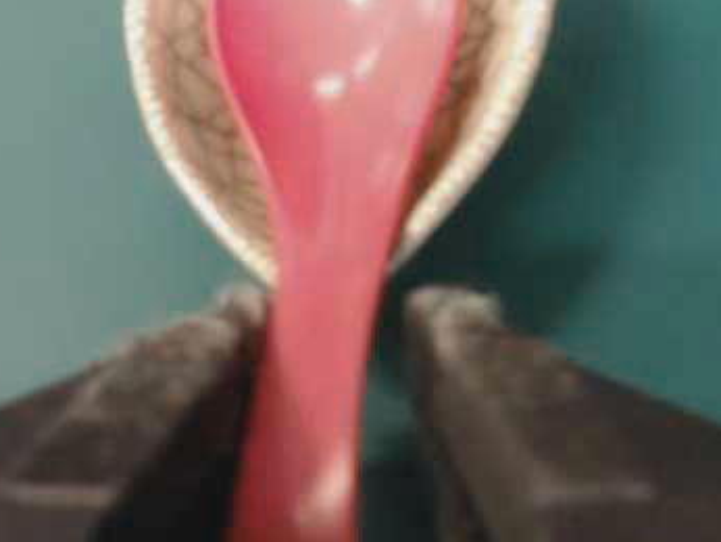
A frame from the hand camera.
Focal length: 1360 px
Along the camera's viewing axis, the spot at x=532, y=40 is 19 centimetres out.
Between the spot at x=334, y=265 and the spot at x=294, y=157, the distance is 2 centimetres.
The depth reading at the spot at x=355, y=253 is 17 centimetres.
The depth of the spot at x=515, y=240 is 21 centimetres.
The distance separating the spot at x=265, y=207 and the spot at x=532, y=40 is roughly 4 centimetres.
